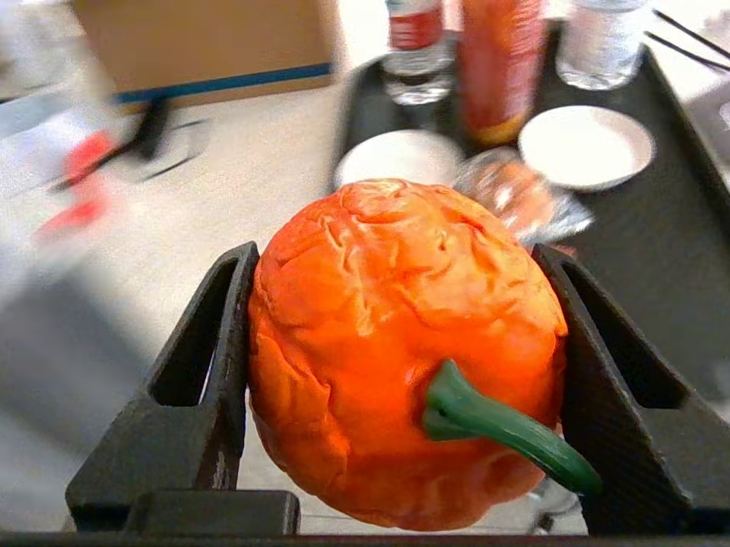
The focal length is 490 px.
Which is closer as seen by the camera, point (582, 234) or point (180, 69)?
point (582, 234)

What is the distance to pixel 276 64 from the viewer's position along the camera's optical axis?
0.55 m

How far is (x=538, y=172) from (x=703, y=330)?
0.16 metres

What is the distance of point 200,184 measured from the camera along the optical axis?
0.50m

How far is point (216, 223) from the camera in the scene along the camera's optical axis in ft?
1.51

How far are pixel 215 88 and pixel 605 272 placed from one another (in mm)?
462

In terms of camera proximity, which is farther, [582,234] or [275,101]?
[275,101]

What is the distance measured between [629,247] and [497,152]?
134 millimetres

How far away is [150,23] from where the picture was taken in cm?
50.3

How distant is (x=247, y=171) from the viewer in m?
0.50

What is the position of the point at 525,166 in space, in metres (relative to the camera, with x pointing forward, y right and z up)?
(0.394, 0.128, 0.086)

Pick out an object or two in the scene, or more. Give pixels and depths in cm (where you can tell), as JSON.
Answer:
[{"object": "green stem", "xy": [499, 425]}, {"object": "pale desk", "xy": [256, 175], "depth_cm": 49.5}, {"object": "black tray", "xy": [705, 251]}]

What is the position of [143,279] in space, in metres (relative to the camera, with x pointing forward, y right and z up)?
(0.429, -0.196, -0.006)

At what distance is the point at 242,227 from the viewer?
1.485ft

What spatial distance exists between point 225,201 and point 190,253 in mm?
67

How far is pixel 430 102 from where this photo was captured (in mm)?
518

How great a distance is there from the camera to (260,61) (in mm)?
544
